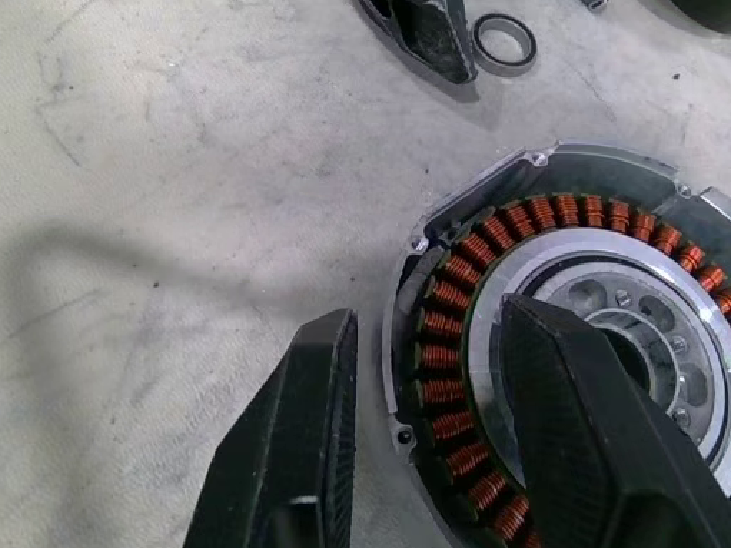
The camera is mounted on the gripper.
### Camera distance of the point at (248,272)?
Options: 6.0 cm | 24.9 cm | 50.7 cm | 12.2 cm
12.2 cm

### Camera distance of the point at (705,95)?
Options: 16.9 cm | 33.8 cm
16.9 cm

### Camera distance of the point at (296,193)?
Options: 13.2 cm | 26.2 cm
13.2 cm

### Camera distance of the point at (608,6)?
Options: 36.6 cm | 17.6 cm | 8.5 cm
17.6 cm

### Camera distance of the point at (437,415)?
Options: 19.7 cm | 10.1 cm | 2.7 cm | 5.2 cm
10.1 cm

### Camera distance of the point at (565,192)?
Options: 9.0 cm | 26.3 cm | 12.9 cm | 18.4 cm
12.9 cm

